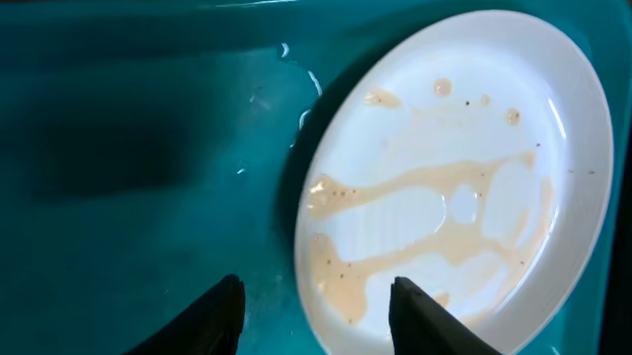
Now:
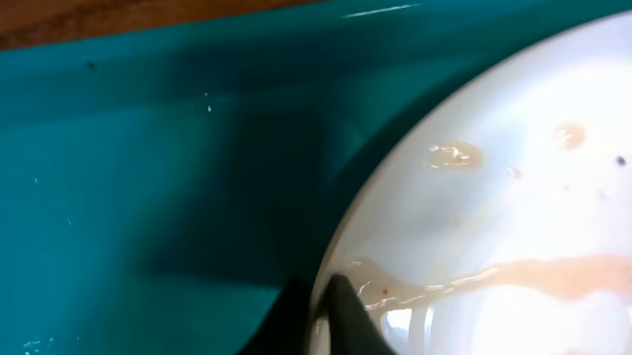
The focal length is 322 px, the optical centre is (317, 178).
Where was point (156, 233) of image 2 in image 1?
[162, 165]
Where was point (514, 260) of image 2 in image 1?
[417, 168]
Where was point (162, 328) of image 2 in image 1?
[167, 248]
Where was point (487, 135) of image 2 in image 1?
[398, 85]
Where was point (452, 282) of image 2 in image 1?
[382, 184]
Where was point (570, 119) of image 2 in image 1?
[442, 76]
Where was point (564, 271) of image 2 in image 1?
[443, 173]
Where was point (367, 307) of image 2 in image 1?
[331, 205]
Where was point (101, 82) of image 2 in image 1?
[123, 34]
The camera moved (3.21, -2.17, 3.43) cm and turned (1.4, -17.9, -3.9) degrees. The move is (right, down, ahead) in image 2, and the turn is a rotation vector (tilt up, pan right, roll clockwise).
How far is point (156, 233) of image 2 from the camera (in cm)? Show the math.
Same point in image 1: (162, 165)
Lens distortion: small
With the camera's turn undone = (162, 165) rotated by (-1.4, 17.9, 3.9) degrees = (274, 167)
Disparity in x = 274 − 156 = 118 px
Pixels from centre = 274 − 317 = -43 px
Depth = (focal length × move right − pixels from centre × move ahead) ÷ disparity = (322 × 3.21 − (-43) × 3.43) ÷ 118 = (1033.62 − (-147.49)) ÷ 118 = 1181.11 ÷ 118 = 10.0 cm
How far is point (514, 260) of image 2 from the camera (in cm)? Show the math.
Same point in image 1: (417, 168)
Lens distortion: small
With the camera's turn undone = (417, 168) rotated by (-1.4, 17.9, 3.9) degrees = (544, 187)
Disparity in y = 187 − 260 = -73 px
Pixels from centre = 187 − 178 = 9 px
Depth = (focal length × move down − pixels from centre × move ahead) ÷ disparity = (322 × (-2.17) − 9 × 3.43) ÷ (-73) = (-698.74 − 30.87) ÷ (-73) = -729.61 ÷ (-73) = 10.0 cm
